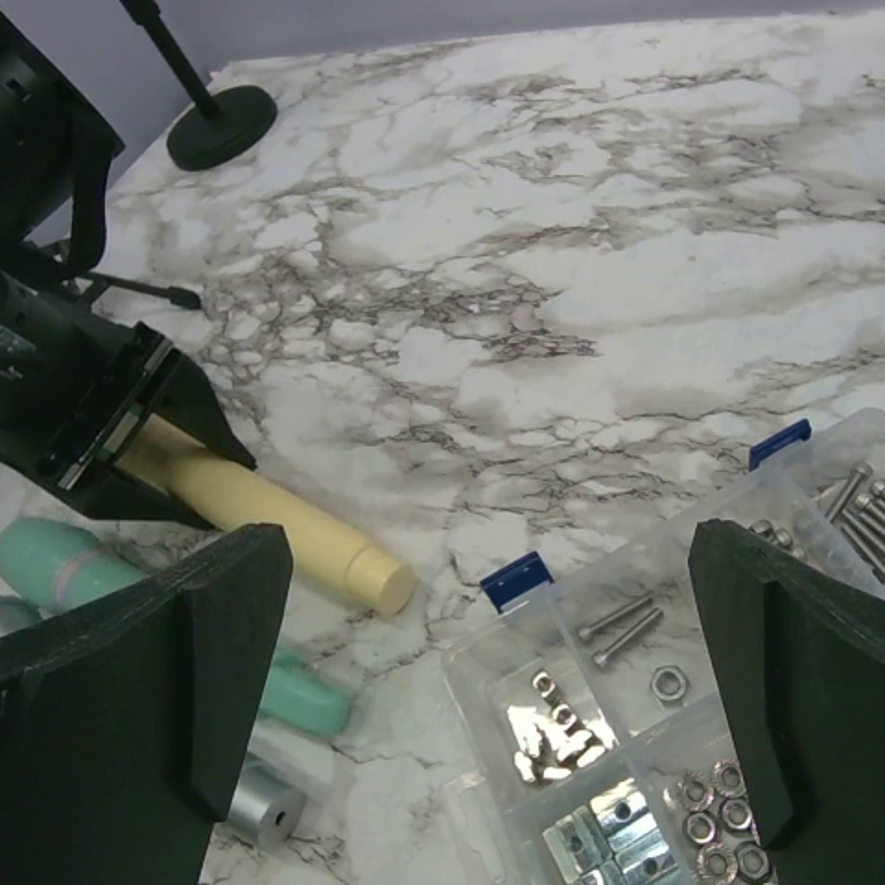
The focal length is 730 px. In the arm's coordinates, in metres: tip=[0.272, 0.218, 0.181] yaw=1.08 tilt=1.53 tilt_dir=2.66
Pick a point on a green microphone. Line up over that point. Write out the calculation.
Green microphone: pixel (56, 563)
Where the gripper would land: (626, 746)
Offset right in the image ≈ -0.278 m
Offset up in the image ≈ 0.105 m
Image right, in the arm's axes = (cos(yaw), sin(yaw)) = (cos(1.08), sin(1.08)) = (0.471, 0.882)
Image up, in the arm's axes = (-sin(yaw), cos(yaw)) = (-0.882, 0.471)
Move = offset right × image right + offset up × image up = -0.278 × (0.471, 0.882) + 0.105 × (-0.882, 0.471) = (-0.224, -0.196) m
Target = tip + move = (0.272, 0.218) + (-0.224, -0.196) = (0.048, 0.022) m
Distance to move = √((-0.224)² + (-0.196)²) = 0.298 m
Lined up before the move (within 0.02 m)? 0.298 ≥ 0.02, so no
